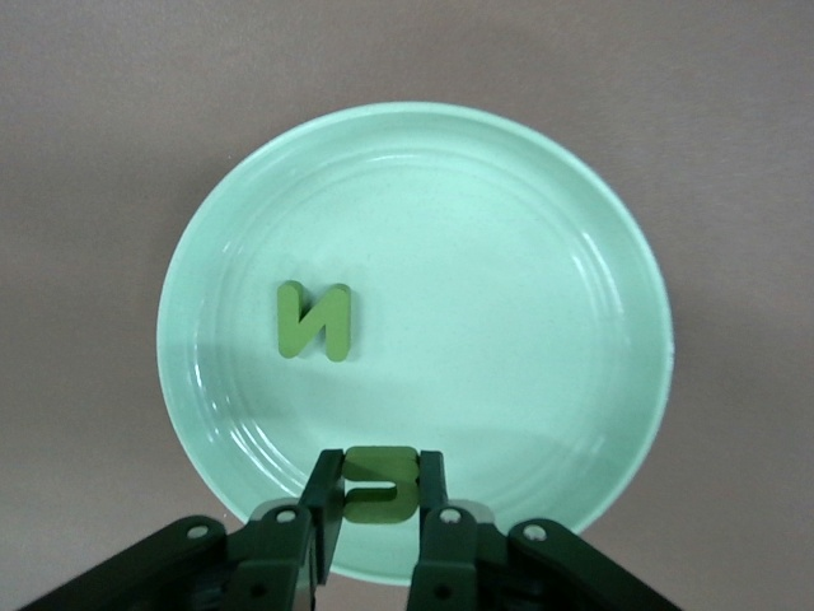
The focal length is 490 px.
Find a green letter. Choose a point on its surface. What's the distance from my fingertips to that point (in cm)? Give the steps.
Where the fingertips would meet: pixel (380, 497), depth: about 16.4 cm
Green letter: pixel (298, 330), depth: about 20.1 cm
Ahead = object depth - fingertip depth = 20.1 - 16.4 = 3.7 cm
Right of the fingertips: about -3.6 cm
Down from the fingertips: about -5.4 cm
Distance = sqrt(ahead^2 + right^2 + down^2) = sqrt(3.7^2 + (-3.6)^2 + (-5.4)^2) = 7.5 cm
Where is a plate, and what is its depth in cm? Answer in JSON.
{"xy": [501, 318], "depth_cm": 20.5}
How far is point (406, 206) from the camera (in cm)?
19.4
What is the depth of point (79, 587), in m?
0.092
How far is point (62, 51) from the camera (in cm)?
18.9
